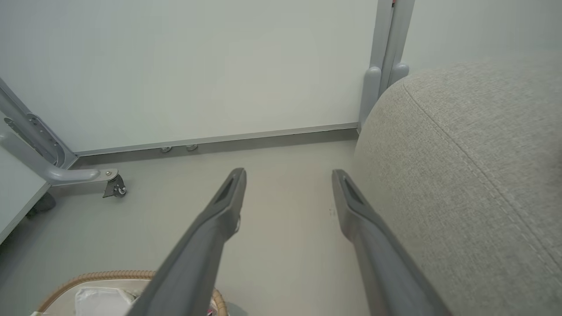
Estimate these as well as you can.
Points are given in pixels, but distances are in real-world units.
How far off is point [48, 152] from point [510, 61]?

103.1 cm

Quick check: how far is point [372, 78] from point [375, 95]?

4.6 cm

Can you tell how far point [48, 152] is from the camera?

62.1 cm

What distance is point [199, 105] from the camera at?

58.0 cm

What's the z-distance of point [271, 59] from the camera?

49.9 cm

